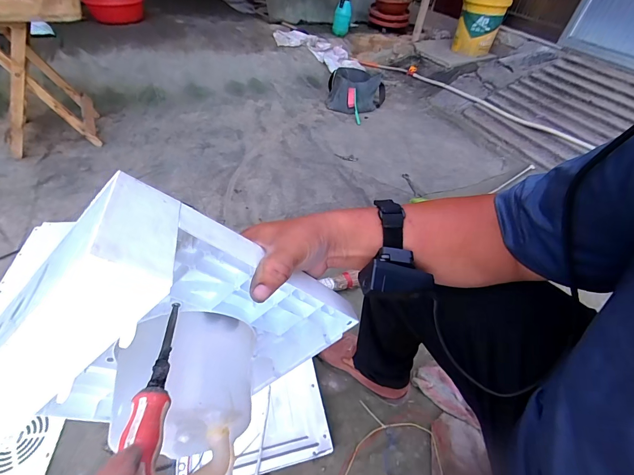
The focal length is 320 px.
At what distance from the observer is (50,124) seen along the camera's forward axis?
53.28 inches

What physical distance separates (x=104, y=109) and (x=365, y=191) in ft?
4.263

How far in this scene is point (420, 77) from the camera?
194.8cm

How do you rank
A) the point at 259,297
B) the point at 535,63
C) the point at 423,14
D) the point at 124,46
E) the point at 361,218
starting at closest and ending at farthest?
the point at 259,297, the point at 361,218, the point at 535,63, the point at 124,46, the point at 423,14

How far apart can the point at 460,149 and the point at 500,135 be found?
0.227 m

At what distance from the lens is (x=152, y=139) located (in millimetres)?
1410

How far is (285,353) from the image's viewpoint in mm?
388

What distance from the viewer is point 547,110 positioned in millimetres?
1548

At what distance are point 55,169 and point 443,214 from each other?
1440 millimetres

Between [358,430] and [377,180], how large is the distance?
3.103 ft

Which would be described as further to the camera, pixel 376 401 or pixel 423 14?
pixel 423 14

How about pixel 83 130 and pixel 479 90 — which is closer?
pixel 83 130

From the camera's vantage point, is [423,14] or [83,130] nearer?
[83,130]

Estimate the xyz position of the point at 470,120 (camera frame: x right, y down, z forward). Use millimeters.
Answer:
(789, -601, 1620)

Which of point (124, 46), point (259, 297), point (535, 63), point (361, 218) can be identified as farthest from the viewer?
point (124, 46)

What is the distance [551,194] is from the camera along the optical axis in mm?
267

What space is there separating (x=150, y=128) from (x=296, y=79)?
0.934 metres

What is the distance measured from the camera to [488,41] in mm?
1843

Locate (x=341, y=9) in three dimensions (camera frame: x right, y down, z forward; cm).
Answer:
(17.1, -156.9, 216.7)

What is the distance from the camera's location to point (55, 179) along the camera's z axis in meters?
1.171

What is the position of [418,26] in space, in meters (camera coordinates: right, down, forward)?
(0.707, -1.474, 2.201)

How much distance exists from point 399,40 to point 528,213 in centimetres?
242.9

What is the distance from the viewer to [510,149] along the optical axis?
1.491m
